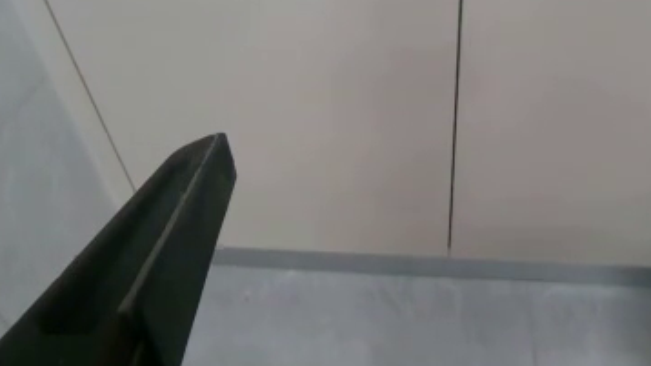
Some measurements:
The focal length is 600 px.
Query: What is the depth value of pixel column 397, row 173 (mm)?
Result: 679mm
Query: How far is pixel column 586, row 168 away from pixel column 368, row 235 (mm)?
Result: 285mm
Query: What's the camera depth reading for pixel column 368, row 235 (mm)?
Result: 766mm
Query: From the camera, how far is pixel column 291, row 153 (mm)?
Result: 679mm
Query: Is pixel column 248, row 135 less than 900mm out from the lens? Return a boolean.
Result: true
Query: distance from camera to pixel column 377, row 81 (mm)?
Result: 592mm
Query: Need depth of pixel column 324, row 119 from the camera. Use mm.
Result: 637mm
